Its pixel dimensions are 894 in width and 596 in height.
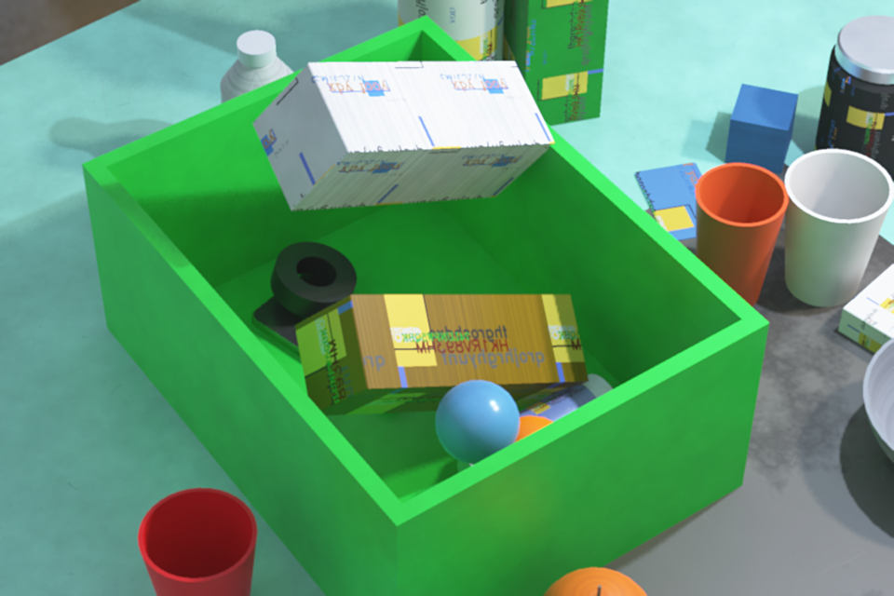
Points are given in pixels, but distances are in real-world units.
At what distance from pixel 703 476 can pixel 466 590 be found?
0.678 ft

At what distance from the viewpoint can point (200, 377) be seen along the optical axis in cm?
151.0

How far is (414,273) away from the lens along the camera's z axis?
1.696 m

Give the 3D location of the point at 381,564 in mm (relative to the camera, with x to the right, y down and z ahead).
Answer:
(-42, 169, 1359)

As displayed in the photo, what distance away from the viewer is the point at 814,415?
159.8 centimetres

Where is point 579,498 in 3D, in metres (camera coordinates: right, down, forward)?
(0.088, 0.133, 1.420)

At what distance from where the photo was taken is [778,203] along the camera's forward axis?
1.629m

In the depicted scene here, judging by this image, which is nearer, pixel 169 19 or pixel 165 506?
pixel 165 506

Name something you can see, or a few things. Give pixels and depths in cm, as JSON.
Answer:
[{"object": "box", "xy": [400, 132], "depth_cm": 145.6}, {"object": "cup", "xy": [829, 244], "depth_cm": 161.7}]

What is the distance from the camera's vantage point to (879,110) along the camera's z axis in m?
1.709

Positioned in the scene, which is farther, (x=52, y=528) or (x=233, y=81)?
(x=233, y=81)

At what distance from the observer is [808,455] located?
1.571 meters

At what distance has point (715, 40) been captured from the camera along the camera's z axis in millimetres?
1908

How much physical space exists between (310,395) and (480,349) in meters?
0.123

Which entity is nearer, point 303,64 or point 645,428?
point 645,428

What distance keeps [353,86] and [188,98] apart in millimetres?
428

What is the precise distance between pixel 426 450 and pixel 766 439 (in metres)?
0.251

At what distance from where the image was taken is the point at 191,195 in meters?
1.603
